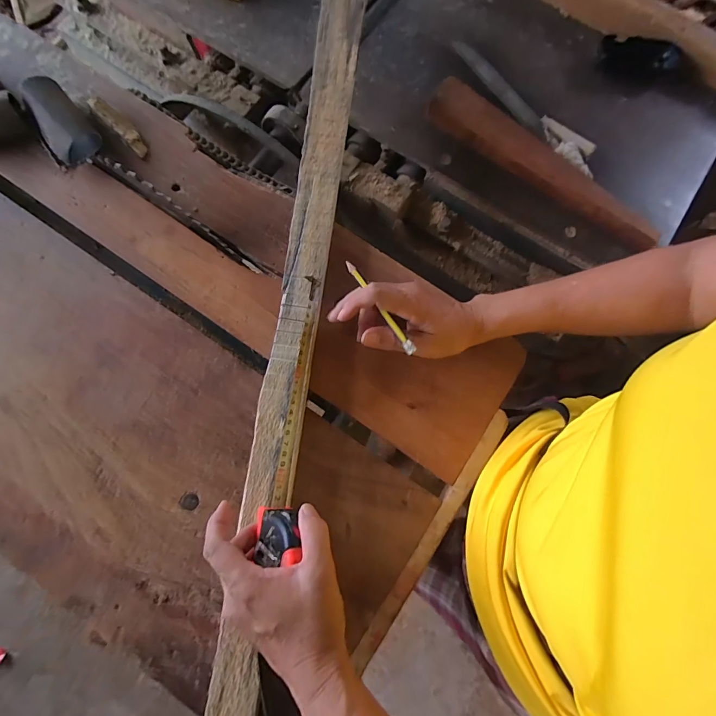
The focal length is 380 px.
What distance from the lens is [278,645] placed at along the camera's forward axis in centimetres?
26.0

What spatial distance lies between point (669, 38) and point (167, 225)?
0.76m

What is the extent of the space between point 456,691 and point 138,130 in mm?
1542

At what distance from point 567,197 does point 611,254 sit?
9.6 cm

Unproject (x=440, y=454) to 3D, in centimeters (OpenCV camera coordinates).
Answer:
(8.3, 9.7, 38.2)

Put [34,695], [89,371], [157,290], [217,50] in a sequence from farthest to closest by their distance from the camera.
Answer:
[34,695]
[217,50]
[157,290]
[89,371]

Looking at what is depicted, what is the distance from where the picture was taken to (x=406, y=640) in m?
1.19

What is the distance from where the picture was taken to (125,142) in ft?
1.52

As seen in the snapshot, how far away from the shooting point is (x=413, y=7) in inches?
23.61

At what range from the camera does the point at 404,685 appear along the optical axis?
3.690 ft

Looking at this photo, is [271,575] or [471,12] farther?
[471,12]

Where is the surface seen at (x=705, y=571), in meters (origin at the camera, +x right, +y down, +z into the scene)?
(0.147, 0.090, 0.161)

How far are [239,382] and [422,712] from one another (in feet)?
4.08

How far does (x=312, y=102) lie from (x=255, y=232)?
0.575 feet

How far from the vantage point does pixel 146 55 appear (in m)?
0.66

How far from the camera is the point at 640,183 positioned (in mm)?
545

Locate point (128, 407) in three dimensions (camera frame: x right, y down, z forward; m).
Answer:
(-0.240, 0.051, 0.398)

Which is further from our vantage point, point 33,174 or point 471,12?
point 471,12

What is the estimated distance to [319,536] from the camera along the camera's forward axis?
0.29 meters

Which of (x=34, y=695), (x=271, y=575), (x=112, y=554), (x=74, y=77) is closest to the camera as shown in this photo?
(x=271, y=575)

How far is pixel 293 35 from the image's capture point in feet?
1.96

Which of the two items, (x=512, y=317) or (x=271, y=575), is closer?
(x=271, y=575)

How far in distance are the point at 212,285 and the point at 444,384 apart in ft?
0.93
